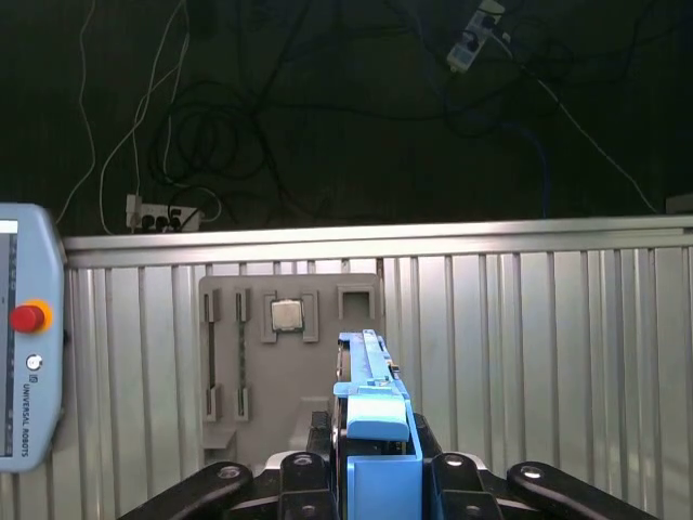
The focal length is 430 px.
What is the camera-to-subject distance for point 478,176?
1.33 m

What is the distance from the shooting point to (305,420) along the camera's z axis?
41.9cm

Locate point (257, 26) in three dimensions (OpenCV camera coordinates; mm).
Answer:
(-269, -743, 1309)

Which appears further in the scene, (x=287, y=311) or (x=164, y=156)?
(x=164, y=156)

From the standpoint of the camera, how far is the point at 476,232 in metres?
0.49

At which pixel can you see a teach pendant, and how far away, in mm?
(22,359), 459 mm

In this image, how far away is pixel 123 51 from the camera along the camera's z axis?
1.32 m

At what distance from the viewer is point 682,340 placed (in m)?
0.50

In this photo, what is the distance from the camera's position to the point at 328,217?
1.31 metres

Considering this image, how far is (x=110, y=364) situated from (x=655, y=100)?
5.333ft

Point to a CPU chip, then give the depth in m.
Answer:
[287, 314], 0.475 m

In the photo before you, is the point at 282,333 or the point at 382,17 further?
the point at 382,17

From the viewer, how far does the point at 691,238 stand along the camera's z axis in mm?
497

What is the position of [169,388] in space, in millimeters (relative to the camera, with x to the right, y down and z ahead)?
(-203, 139, 495)

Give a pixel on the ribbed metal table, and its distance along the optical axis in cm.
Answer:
(541,347), 49.7 cm

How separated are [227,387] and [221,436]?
0.05m

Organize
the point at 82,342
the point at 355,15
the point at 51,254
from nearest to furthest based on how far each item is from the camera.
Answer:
1. the point at 51,254
2. the point at 82,342
3. the point at 355,15

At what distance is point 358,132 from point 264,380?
1003 millimetres

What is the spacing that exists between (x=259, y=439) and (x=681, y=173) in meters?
1.51

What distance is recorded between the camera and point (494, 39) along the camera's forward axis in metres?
1.31

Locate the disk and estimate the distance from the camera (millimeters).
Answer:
(374, 395), 140 millimeters
